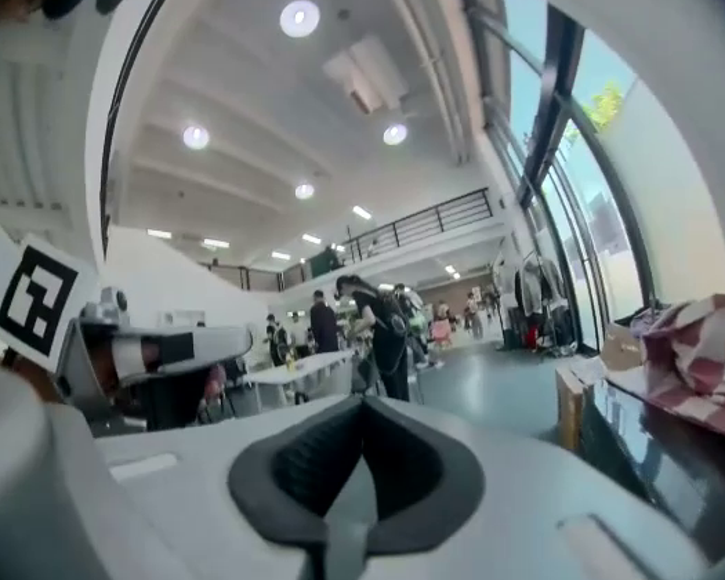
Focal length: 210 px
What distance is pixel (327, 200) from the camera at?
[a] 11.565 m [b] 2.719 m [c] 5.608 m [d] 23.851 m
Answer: [c]
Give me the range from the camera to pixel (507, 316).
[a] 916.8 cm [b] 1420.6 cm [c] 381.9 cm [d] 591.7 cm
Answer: [c]
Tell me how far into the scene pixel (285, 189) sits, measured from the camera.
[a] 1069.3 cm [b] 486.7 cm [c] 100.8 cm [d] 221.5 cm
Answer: [b]
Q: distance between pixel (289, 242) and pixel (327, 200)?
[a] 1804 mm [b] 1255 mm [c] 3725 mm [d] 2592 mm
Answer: [a]
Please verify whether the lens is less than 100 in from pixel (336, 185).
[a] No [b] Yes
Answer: [a]
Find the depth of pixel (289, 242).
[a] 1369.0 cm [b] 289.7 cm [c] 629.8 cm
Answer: [c]
